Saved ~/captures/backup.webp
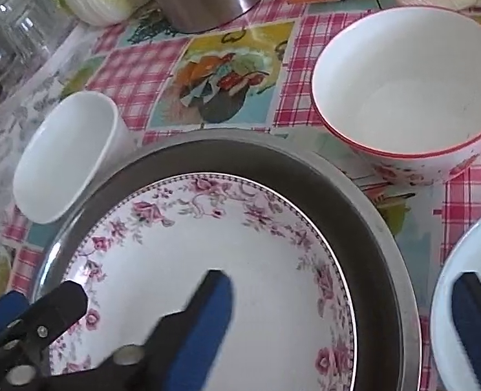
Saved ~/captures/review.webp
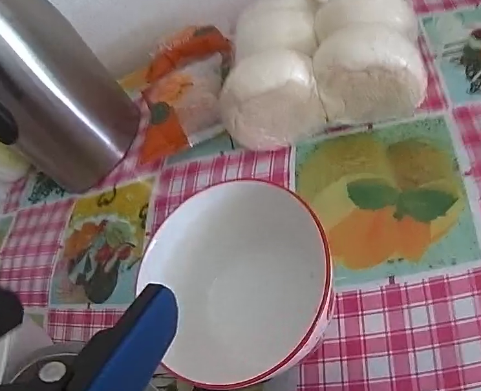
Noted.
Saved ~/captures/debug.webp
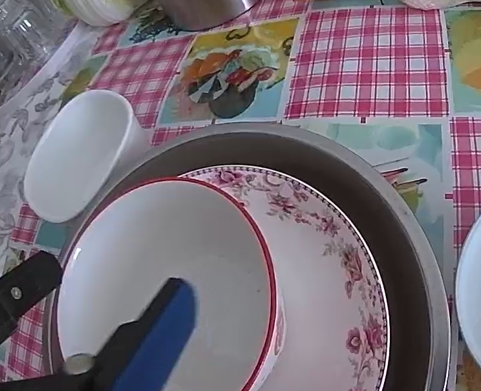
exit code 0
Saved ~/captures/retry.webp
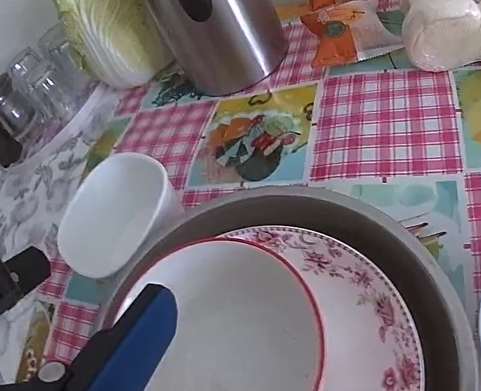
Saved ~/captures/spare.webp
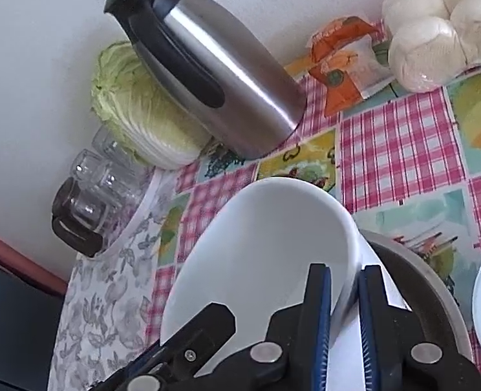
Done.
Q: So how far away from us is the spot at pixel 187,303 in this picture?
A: 20.1 centimetres.
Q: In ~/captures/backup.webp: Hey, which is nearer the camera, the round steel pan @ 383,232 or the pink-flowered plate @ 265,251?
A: The round steel pan.
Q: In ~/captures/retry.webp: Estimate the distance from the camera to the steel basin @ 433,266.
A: 18.3 centimetres.
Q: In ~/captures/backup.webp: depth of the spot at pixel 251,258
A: 21.5 centimetres.
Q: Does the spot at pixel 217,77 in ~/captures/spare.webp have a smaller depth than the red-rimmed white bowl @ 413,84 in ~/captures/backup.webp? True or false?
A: False.
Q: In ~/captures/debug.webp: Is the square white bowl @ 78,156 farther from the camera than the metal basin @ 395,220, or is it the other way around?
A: The square white bowl.
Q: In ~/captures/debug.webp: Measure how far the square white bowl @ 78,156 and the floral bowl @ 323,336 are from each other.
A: 26.5 centimetres.
